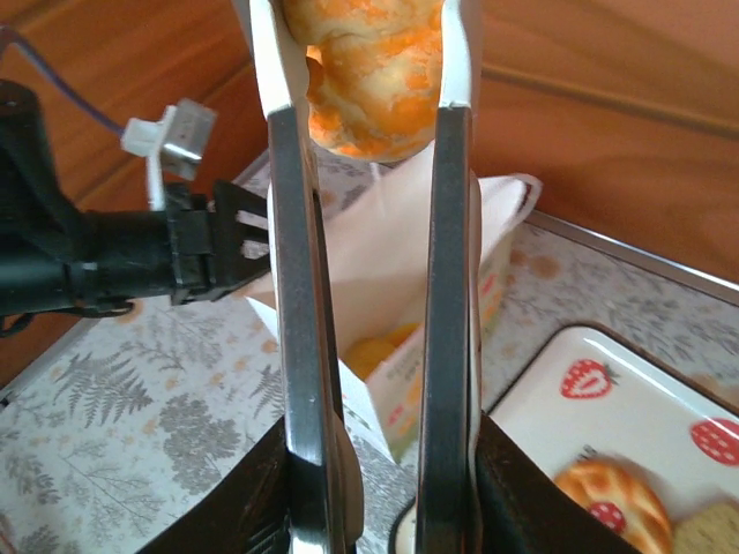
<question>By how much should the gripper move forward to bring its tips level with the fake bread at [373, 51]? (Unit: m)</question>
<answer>0.055</answer>
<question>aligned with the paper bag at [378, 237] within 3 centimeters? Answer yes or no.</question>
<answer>No</answer>
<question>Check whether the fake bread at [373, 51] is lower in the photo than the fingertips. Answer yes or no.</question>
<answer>No</answer>
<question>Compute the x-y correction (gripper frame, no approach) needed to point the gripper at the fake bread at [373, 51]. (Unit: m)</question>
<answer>left 0.002, then up 0.073</answer>
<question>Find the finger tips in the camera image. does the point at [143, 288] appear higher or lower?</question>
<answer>Higher</answer>
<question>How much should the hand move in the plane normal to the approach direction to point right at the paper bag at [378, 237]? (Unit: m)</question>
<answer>right 0.003, then down 0.077</answer>
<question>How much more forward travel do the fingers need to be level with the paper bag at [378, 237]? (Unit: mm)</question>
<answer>311</answer>
